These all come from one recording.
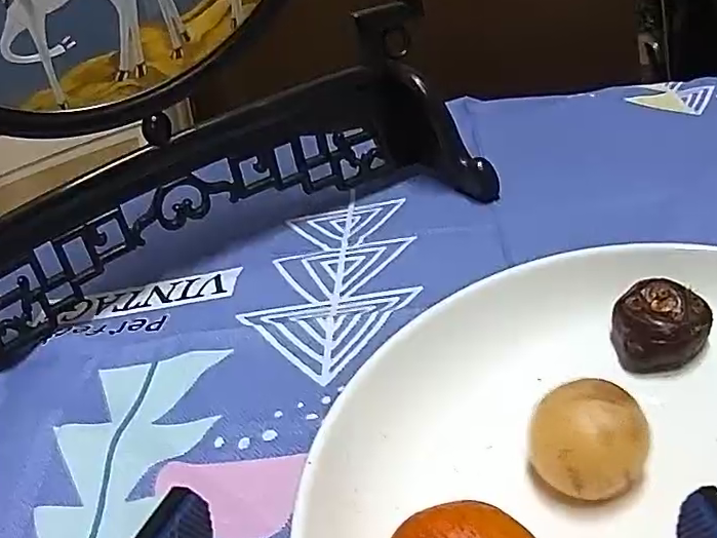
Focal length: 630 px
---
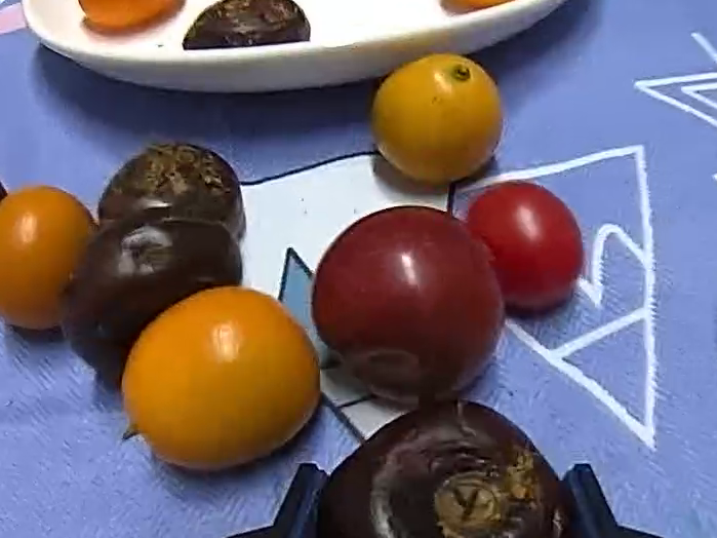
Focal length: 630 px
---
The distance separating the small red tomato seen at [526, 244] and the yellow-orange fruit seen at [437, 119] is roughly 4 cm.
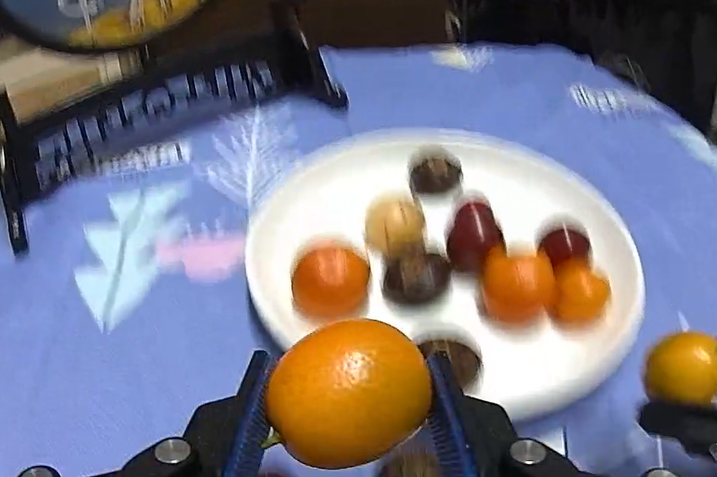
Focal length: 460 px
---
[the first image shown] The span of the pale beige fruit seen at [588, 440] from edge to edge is 4 cm.
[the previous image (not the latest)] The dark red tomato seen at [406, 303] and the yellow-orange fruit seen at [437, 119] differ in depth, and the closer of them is the dark red tomato.
